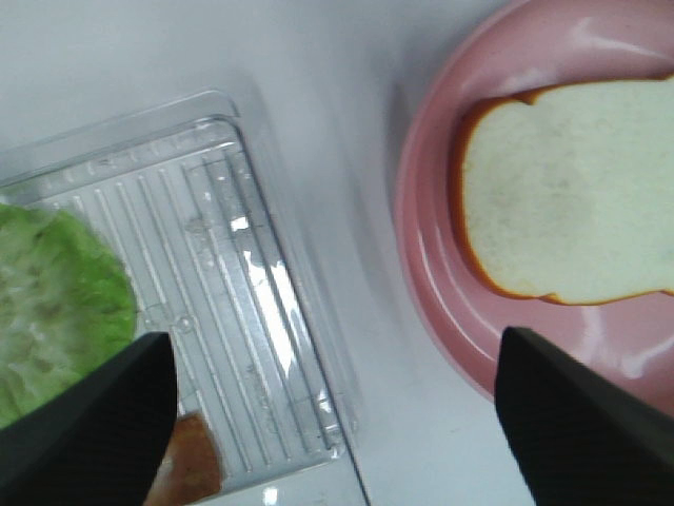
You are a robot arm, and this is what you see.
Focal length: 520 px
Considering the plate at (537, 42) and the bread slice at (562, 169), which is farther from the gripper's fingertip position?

plate

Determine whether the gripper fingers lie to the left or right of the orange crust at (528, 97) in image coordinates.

left

